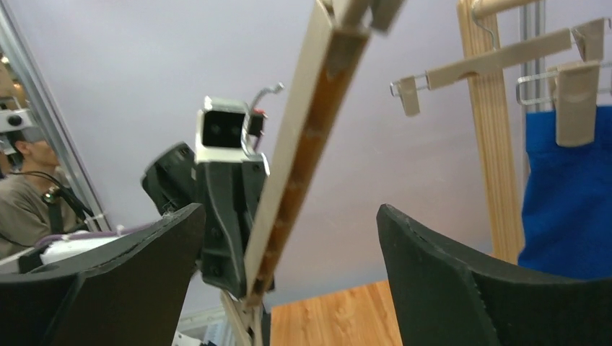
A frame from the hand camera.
- is the camera less than 300 millimetres away from the point at (x=90, y=46)
= no
- is the camera less than 330 millimetres away from the point at (x=330, y=180)
= no
- is the camera less than 300 millimetres away from the point at (x=60, y=166)
= no
